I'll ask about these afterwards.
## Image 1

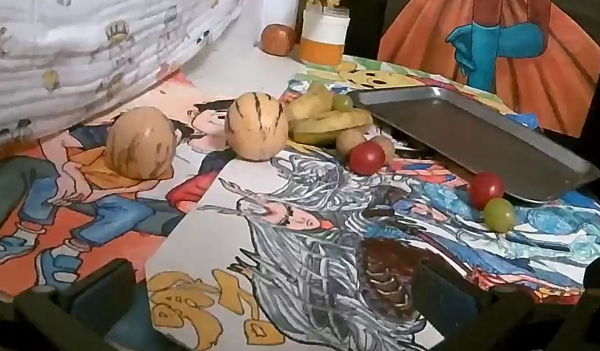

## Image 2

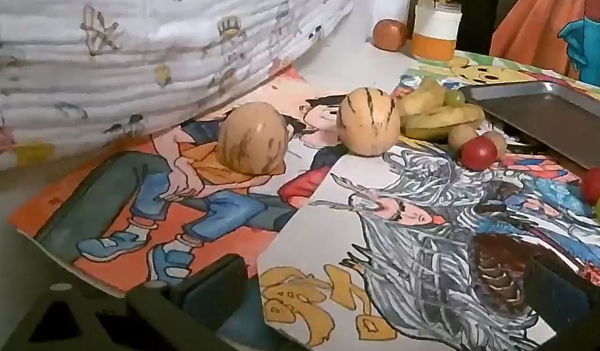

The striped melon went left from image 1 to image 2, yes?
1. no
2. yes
1
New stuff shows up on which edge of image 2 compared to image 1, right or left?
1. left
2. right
1
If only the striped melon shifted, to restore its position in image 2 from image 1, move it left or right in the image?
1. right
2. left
1
